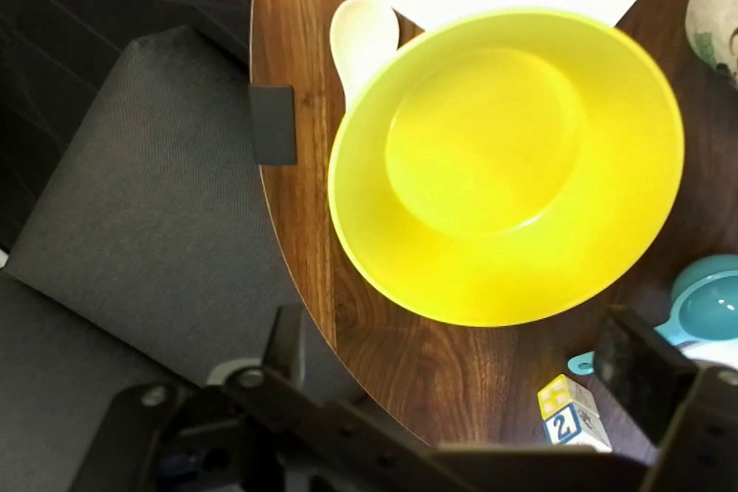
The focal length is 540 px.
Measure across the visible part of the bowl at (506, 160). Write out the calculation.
Physical size ≈ 16.7 cm
Opposite edges: (333, 225), (677, 110)
Size in pixels = √((677 − 333)² + (225 − 110)²) = 363 px
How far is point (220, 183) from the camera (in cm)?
107.5
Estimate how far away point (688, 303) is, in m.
0.360
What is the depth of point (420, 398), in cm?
45.8
